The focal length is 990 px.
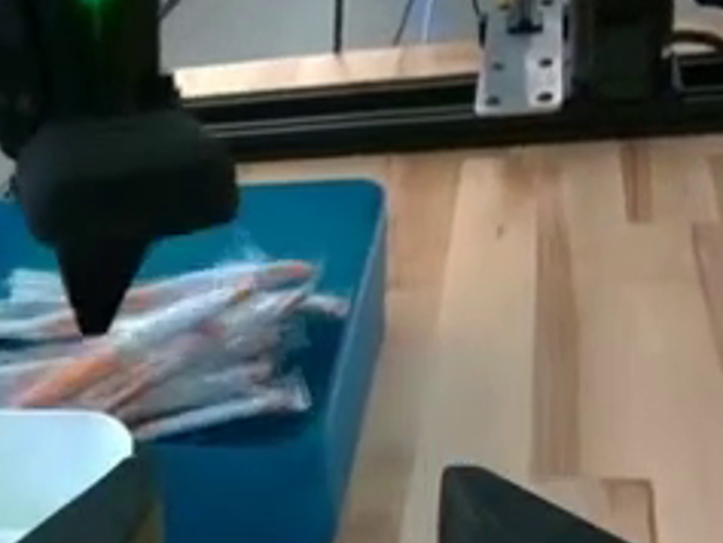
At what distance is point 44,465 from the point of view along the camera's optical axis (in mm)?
320

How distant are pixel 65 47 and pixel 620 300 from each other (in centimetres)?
28.0

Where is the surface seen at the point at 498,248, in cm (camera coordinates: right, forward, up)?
(6.7, 52.0, 1.1)

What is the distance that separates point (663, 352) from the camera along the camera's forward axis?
1.433 ft

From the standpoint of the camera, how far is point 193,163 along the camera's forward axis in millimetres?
286

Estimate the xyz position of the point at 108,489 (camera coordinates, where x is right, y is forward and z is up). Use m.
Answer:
(-0.025, 0.093, -0.021)

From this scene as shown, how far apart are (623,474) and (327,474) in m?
0.117

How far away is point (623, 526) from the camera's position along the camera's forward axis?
359mm

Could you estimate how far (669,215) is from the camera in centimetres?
52.7

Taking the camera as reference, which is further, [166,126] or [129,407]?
[129,407]

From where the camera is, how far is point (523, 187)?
57.2cm

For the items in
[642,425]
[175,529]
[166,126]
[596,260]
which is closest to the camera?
[166,126]

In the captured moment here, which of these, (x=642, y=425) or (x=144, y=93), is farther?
(x=642, y=425)

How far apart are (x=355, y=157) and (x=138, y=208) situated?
35.4 centimetres

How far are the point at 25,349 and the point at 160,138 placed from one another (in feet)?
0.606

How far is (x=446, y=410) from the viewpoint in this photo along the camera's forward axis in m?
0.422

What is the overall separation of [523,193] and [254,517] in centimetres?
29.0

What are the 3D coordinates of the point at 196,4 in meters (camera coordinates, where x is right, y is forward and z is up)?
(-0.623, 3.700, 0.994)

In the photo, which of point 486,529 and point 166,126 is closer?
point 486,529

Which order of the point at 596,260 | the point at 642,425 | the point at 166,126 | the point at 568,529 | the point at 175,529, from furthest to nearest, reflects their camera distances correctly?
the point at 596,260, the point at 642,425, the point at 175,529, the point at 166,126, the point at 568,529

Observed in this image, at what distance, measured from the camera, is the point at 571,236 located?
523 millimetres

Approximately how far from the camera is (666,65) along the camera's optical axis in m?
0.606

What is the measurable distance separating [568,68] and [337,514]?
347 mm
